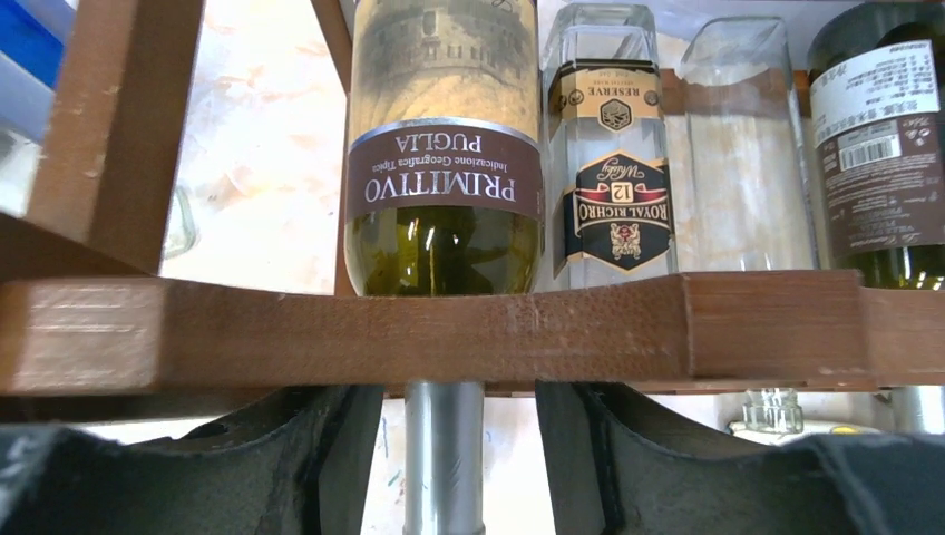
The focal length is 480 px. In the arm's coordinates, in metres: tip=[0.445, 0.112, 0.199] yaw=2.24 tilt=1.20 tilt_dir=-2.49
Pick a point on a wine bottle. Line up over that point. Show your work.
Wine bottle: pixel (877, 49)
Where the gripper would land: (454, 389)
Gap right in the image ≈ 0.257 m
Gap up in the image ≈ 0.196 m
Image right, in the arm's axes = (cos(yaw), sin(yaw)) = (cos(2.24), sin(2.24)) = (-0.620, 0.784)
Image up, in the arm's axes = (-sin(yaw), cos(yaw)) = (-0.784, -0.620)
Move = gap right * image right + gap up * image up = 0.257 * (-0.620, 0.784) + 0.196 * (-0.784, -0.620) = (-0.313, 0.080) m
Goal = tip + move = (0.445, 0.112) + (-0.313, 0.080) = (0.132, 0.192) m
Distance to move = sqrt((-0.313)^2 + 0.080^2) = 0.323 m
Lined up before the move (within 0.02 m)? 0.323 >= 0.02, so no
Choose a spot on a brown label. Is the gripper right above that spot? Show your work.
Brown label: pixel (428, 164)
Where the gripper would land: (454, 389)
Gap right in the image ≈ -0.010 m
Gap up in the image ≈ 0.051 m
Image right, in the arm's axes = (cos(yaw), sin(yaw)) = (cos(2.24), sin(2.24)) = (-0.620, 0.784)
Image up, in the arm's axes = (-sin(yaw), cos(yaw)) = (-0.784, -0.620)
Move = gap right * image right + gap up * image up = -0.010 * (-0.620, 0.784) + 0.051 * (-0.784, -0.620) = (-0.034, -0.039) m
Goal = tip + move = (0.445, 0.112) + (-0.034, -0.039) = (0.411, 0.073) m
Distance to move = sqrt((-0.034)^2 + (-0.039)^2) = 0.052 m
Lined up (within 0.02 m)? 0.052 >= 0.02, so no
